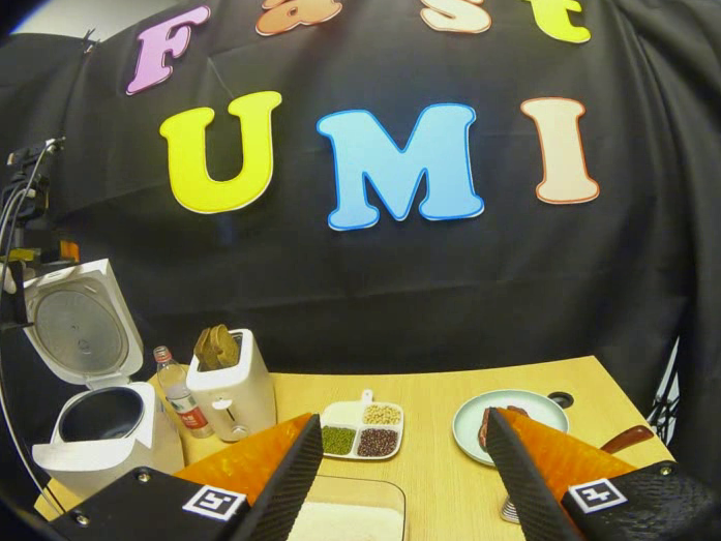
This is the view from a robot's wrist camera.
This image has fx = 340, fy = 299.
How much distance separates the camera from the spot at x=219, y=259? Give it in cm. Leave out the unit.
77.0

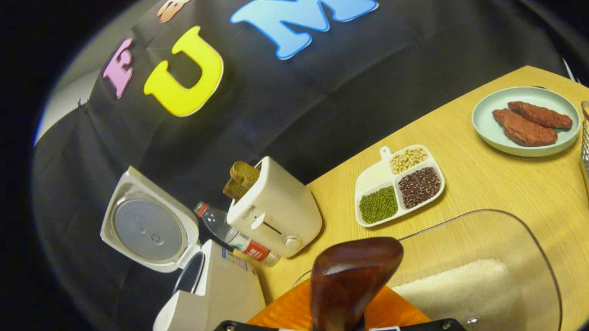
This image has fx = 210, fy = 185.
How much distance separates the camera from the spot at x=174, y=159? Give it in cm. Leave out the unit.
71.0

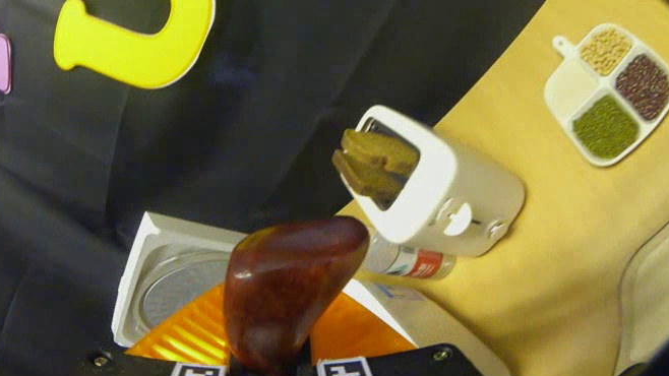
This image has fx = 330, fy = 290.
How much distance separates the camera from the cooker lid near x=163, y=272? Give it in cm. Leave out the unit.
28.3

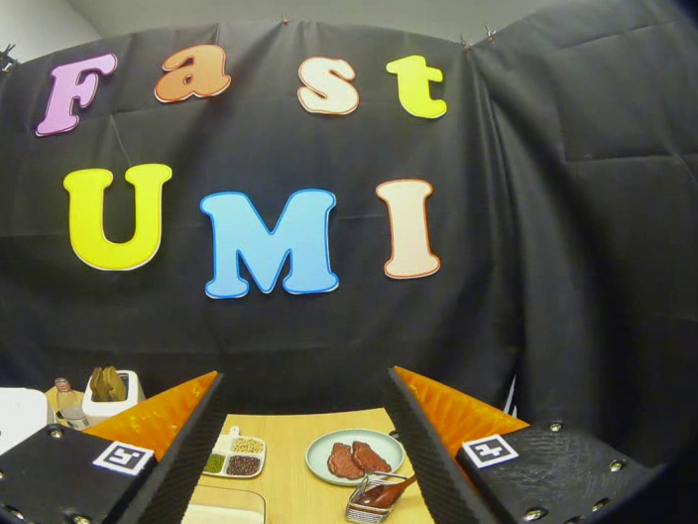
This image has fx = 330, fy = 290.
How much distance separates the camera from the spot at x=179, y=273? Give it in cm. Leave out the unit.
73.9

